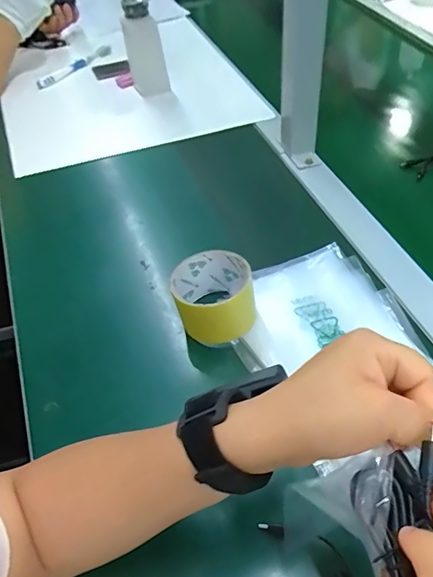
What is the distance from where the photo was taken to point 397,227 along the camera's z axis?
3.937 ft

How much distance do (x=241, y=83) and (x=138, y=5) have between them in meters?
0.608

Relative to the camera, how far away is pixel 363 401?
0.621 ft

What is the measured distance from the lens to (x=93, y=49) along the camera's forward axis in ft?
3.272

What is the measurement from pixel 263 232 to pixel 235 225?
0.059m

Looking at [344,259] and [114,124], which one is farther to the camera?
[114,124]

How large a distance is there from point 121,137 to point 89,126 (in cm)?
9.2

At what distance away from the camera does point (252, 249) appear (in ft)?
2.988

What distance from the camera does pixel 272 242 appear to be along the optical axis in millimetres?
908

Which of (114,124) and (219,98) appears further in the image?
(219,98)

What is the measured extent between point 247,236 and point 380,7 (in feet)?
2.364

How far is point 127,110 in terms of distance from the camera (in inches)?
37.25

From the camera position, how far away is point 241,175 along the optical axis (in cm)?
82.6

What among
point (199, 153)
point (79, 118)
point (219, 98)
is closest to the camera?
point (199, 153)

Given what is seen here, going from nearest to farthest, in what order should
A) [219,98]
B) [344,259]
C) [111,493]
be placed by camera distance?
[111,493]
[344,259]
[219,98]

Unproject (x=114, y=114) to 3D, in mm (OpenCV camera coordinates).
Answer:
(-192, -328, 961)

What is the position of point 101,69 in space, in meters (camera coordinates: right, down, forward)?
(-0.215, -0.412, 0.974)

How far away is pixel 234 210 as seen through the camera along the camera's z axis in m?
0.871

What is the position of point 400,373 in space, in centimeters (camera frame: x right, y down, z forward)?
(9.4, 4.4, 21.0)

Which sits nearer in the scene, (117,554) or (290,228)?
(117,554)

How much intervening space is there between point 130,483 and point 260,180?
66.4 cm

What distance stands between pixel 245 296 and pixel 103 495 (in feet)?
0.724

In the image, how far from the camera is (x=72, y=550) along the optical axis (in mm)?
275
